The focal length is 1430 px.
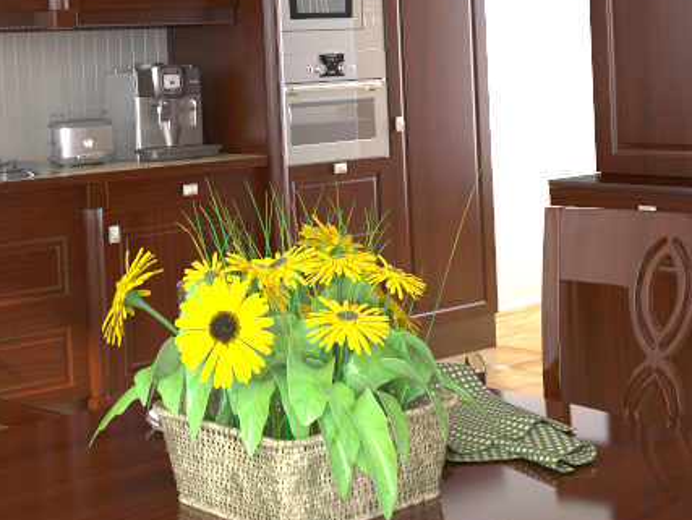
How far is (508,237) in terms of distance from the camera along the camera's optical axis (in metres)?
6.33

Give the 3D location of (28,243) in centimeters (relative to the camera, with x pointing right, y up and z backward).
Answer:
(-93, 5, -423)

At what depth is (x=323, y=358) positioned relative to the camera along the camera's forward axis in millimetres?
1215

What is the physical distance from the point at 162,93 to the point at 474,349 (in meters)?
1.58

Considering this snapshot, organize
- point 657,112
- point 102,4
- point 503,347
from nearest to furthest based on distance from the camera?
point 657,112 < point 102,4 < point 503,347

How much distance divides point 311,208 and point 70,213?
0.92m

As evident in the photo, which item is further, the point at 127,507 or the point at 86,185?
the point at 86,185

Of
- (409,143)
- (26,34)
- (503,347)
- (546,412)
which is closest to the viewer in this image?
(546,412)

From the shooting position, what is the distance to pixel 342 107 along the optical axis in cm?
494

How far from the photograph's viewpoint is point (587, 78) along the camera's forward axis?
6.58 m

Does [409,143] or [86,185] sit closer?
[86,185]

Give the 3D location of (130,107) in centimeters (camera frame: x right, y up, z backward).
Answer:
(-71, 50, -470)

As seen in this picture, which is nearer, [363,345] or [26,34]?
[363,345]

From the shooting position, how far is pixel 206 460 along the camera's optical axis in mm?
1266

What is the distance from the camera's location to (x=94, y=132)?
459 centimetres

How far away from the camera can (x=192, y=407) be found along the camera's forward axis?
1169mm

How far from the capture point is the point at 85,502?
4.24 ft

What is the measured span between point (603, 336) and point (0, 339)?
69.0 inches

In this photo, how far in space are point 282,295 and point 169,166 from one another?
10.9ft

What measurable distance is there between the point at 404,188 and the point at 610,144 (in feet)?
5.08

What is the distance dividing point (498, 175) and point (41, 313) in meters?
2.58

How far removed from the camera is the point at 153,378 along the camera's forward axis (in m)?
1.26

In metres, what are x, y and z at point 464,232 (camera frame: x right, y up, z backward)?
(0.44, 0.10, -5.35)
